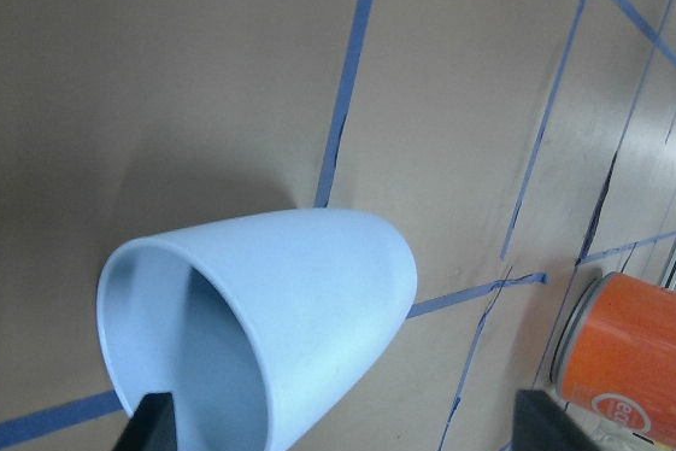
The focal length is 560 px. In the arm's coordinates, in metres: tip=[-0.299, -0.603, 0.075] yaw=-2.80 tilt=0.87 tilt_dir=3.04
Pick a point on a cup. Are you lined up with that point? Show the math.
Cup: pixel (253, 317)
Going straight down, the gripper lands at: (313, 382)
Error right in the image ≈ -0.014 m
Error up in the image ≈ 0.028 m
Image right, in the arm's axes = (cos(yaw), sin(yaw)) = (cos(-2.80), sin(-2.80)) = (-0.942, -0.335)
Image up, in the arm's axes = (-sin(yaw), cos(yaw)) = (0.335, -0.942)
Move = error right × image right + error up × image up = -0.014 × (-0.942, -0.335) + 0.028 × (0.335, -0.942) = (0.023, -0.022) m
New position = tip + move = (-0.299, -0.603) + (0.023, -0.022) = (-0.276, -0.625) m
Length of the move = √(0.023² + (-0.022)²) = 0.032 m
Lined up (within 0.02 m)? 0.032 ≥ 0.02, so no
